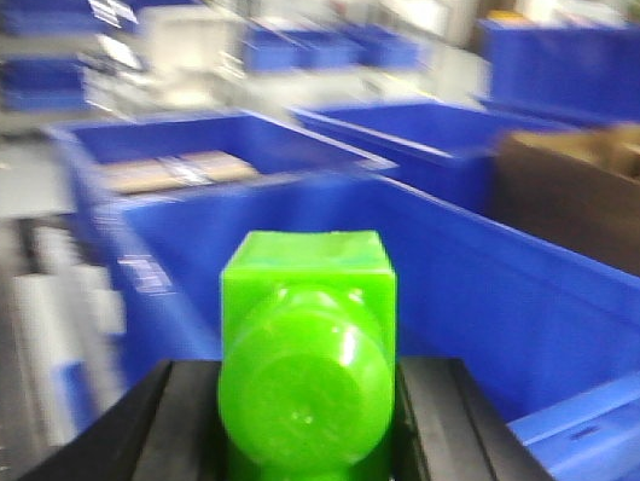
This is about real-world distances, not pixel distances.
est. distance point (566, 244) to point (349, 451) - 67.2 centimetres
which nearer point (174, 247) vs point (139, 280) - point (139, 280)
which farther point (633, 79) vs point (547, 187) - point (633, 79)
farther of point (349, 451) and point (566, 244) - point (566, 244)
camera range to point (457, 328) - 61.3 centimetres
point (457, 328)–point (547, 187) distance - 23.2 centimetres
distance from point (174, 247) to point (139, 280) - 17.1 centimetres
